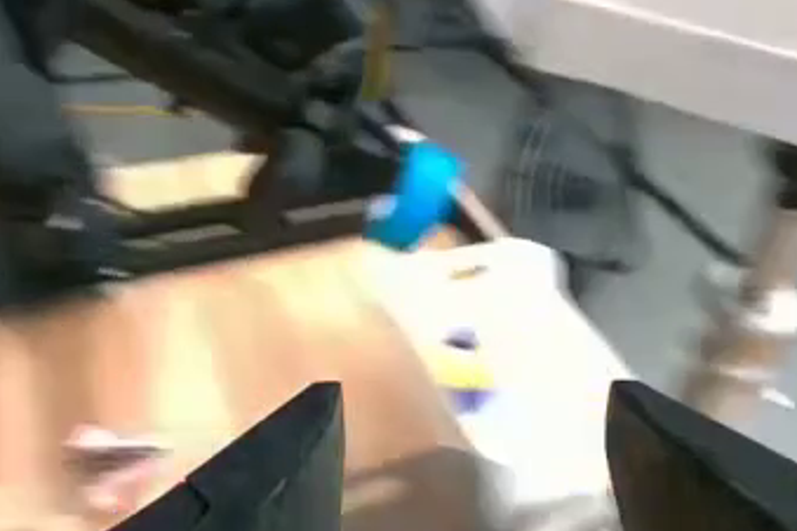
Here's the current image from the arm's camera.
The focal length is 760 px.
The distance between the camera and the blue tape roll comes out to 0.437 m.
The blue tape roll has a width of 0.036 m.
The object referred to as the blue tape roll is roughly 0.064 m long.
